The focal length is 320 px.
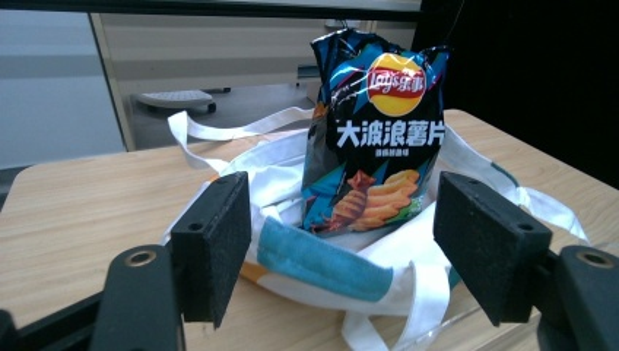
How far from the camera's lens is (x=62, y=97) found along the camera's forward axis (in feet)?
3.77

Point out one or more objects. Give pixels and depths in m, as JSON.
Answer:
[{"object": "dark blue crisp packet", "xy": [380, 139], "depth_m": 0.287}]

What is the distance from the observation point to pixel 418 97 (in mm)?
287

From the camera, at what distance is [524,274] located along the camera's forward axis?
6.9 centimetres

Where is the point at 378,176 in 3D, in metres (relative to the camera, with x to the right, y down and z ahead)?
(0.064, 0.001, 0.295)

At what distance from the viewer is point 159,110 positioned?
6.128 feet

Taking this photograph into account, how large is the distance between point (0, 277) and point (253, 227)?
242mm

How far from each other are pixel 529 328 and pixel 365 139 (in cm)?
22.7

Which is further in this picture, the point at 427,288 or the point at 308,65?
the point at 308,65

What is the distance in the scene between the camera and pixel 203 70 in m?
1.35

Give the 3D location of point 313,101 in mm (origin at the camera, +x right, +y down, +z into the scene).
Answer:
(21, -518, 2223)

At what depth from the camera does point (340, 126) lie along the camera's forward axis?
0.888 feet

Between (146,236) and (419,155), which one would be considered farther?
(146,236)

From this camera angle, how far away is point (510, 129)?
4.738 feet

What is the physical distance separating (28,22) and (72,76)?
18.6 centimetres

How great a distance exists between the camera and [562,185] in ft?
1.65

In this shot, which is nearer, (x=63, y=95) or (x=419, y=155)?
(x=419, y=155)

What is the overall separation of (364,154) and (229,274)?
0.22 metres
